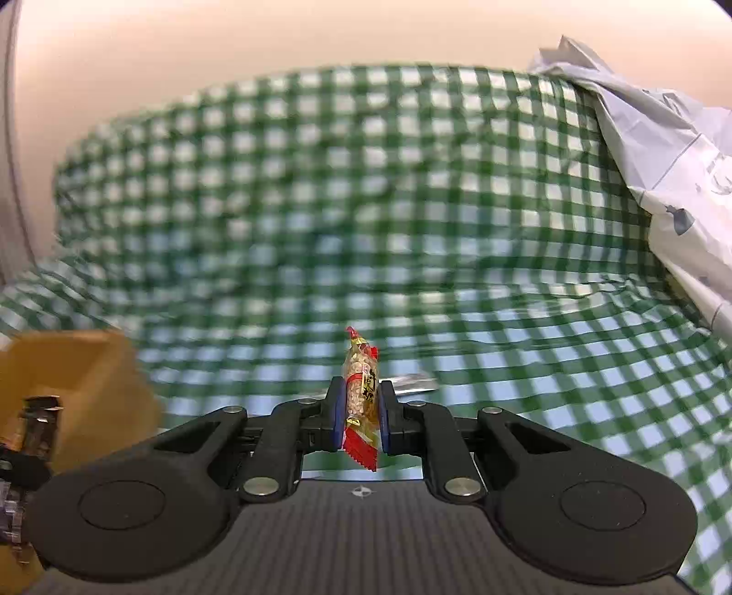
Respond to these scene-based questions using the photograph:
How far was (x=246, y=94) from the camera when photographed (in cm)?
51.6

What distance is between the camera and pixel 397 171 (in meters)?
0.55

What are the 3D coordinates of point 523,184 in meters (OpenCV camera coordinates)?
(0.294, -0.226, 0.552)

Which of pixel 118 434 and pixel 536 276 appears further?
pixel 536 276

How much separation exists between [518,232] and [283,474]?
0.61 metres

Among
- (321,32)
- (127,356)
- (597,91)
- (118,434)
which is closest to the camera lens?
(118,434)

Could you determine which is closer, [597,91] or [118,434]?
[118,434]

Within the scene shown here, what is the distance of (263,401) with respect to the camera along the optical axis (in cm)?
41.4

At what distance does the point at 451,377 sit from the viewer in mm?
425

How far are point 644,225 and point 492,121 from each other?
1.408ft

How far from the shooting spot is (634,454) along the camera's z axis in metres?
0.27

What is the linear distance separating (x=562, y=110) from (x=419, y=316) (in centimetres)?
51.9

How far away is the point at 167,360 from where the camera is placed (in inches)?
19.57

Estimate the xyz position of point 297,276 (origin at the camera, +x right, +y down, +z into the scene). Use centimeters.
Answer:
(-11.4, -5.4, 58.2)

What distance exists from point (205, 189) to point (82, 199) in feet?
1.10

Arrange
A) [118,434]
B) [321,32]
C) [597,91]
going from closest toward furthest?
[118,434], [597,91], [321,32]

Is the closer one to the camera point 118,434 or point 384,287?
point 118,434

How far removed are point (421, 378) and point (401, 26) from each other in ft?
2.36

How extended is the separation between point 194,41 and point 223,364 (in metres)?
0.73

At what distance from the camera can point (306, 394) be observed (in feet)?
1.38

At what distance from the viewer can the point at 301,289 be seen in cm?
58.6

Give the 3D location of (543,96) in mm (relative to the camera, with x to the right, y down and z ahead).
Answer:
(361, -422, 518)

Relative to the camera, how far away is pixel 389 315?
0.56 metres
